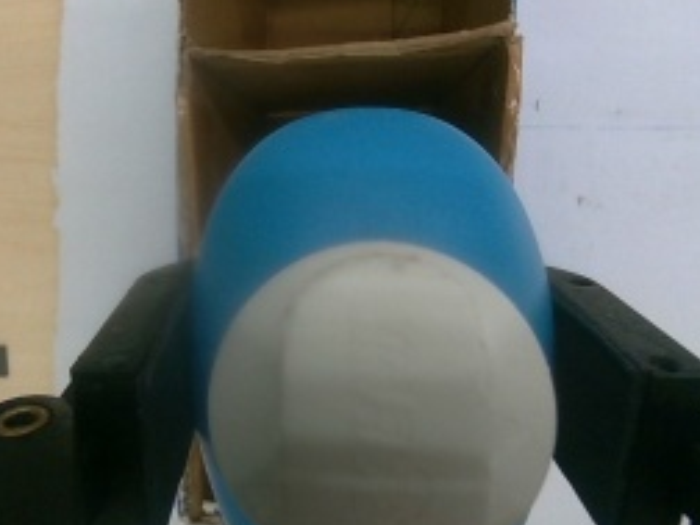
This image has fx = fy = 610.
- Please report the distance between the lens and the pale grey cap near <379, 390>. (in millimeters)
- 67 mm
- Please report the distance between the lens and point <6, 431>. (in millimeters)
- 63 mm
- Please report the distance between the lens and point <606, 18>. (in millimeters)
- 330 mm
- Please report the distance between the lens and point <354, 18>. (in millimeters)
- 318 mm
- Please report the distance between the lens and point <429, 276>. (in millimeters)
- 71 mm
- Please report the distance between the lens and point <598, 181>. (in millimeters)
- 332 mm
